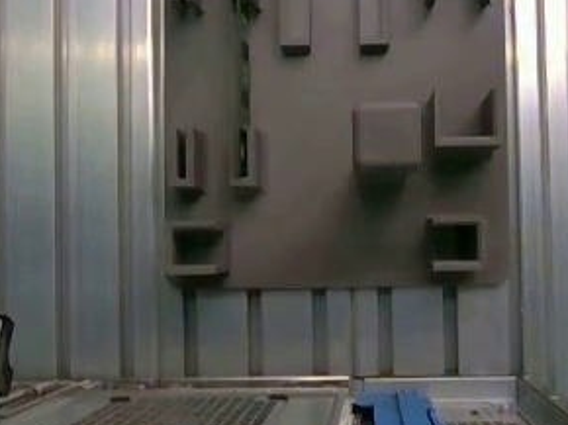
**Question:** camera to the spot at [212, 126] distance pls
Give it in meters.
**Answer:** ~0.477 meters

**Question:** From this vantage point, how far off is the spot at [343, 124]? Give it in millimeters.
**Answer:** ~468 millimeters

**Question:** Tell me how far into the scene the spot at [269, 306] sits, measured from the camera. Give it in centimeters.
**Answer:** ~47.3 centimeters

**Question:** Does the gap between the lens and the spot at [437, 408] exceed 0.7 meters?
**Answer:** no

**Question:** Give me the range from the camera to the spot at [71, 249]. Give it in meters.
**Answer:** ~0.491 meters

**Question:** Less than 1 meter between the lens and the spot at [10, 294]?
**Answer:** yes

